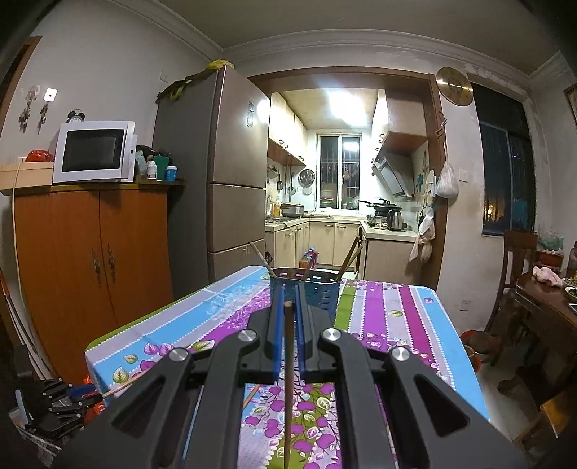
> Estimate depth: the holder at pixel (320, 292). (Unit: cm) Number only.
42.4
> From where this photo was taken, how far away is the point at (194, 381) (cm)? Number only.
6.1
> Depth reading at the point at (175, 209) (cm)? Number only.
113.1
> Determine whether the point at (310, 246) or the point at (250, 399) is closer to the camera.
point at (250, 399)
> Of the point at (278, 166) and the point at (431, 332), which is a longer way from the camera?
point at (278, 166)
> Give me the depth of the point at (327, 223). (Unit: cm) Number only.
329.1
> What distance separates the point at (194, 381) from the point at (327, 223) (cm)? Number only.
329.4
